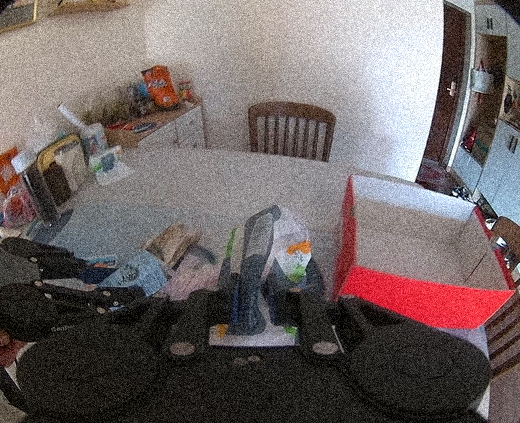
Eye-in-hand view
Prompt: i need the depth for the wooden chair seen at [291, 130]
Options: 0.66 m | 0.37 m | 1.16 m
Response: 1.16 m

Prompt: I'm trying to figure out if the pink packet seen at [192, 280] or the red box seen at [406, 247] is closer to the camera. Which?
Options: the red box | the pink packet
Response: the pink packet

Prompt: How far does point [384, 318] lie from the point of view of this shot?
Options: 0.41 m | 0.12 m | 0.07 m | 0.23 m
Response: 0.07 m

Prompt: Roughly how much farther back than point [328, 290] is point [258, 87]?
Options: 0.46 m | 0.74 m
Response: 0.74 m

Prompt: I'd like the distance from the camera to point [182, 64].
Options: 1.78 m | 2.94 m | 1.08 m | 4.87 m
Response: 1.08 m

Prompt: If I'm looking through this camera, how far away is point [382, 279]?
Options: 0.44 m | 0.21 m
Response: 0.21 m

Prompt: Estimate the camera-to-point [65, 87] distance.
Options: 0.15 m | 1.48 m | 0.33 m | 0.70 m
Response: 0.70 m

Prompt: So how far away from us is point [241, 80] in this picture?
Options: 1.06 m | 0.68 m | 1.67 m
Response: 1.06 m

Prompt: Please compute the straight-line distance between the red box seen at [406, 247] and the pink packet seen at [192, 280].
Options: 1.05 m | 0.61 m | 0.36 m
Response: 0.36 m

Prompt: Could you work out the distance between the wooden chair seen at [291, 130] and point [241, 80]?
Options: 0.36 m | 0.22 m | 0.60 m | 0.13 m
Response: 0.36 m

